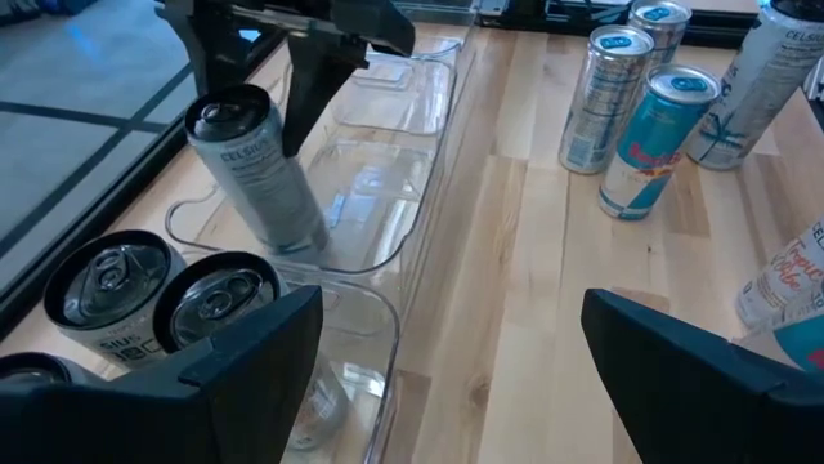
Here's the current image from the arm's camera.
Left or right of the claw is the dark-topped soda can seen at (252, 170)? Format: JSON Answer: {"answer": "left"}
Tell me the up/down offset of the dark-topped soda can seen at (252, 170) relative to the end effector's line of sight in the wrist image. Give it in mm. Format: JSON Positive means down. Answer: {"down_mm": -3}
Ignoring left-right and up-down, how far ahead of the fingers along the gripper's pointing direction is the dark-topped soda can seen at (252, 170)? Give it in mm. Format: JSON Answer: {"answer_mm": 172}
